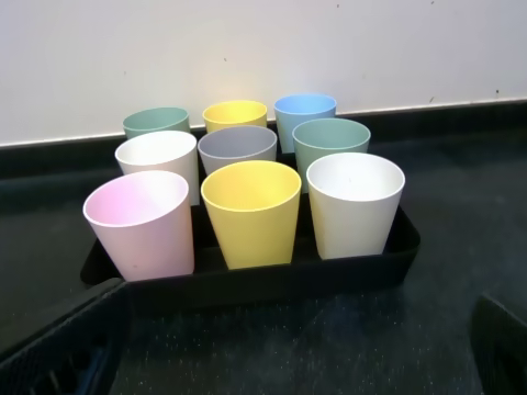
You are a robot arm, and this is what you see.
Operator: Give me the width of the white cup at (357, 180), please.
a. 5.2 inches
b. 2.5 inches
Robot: b. 2.5 inches
